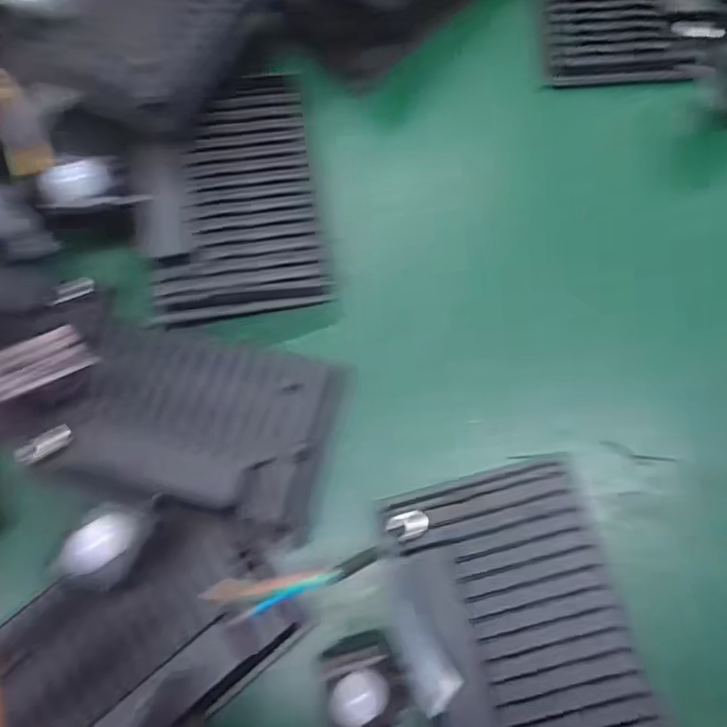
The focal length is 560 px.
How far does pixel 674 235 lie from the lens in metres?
0.563

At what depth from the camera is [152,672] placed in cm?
33.3

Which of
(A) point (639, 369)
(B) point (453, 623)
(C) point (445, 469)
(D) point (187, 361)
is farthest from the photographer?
(C) point (445, 469)

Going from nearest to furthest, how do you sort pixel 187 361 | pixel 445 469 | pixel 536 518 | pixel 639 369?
pixel 536 518 → pixel 187 361 → pixel 639 369 → pixel 445 469

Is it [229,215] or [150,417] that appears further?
[229,215]

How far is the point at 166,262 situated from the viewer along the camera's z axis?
0.388 metres

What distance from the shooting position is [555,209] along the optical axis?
0.647 meters

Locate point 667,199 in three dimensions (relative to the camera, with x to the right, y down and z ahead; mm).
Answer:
(301, -162, 558)

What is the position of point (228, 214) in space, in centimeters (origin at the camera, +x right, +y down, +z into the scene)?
(-9.9, -11.0, 41.4)

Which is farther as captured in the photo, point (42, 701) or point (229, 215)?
point (229, 215)

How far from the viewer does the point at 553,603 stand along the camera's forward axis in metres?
0.328

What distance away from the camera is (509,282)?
69.8cm

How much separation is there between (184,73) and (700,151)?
1.478 feet

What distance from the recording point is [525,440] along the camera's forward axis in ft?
2.303

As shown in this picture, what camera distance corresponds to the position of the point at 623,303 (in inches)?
24.34

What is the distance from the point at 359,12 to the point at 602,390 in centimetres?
46.1

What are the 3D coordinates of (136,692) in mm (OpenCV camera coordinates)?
(-132, 191, 327)

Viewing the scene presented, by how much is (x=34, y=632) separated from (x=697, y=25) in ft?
2.087

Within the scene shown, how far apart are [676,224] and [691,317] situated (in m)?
0.093

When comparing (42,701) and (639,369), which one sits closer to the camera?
(42,701)

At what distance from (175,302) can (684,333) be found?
489 millimetres

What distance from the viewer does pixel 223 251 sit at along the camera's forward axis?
1.341ft

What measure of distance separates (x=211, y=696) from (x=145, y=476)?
136mm
